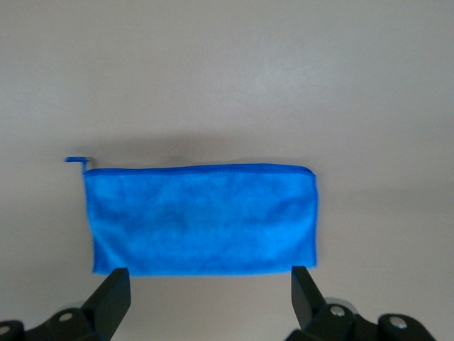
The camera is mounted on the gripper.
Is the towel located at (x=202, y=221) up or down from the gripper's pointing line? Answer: Move down.
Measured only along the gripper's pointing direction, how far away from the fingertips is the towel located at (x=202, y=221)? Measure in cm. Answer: Something like 17.9 cm.
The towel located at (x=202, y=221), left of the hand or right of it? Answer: I'd say left.
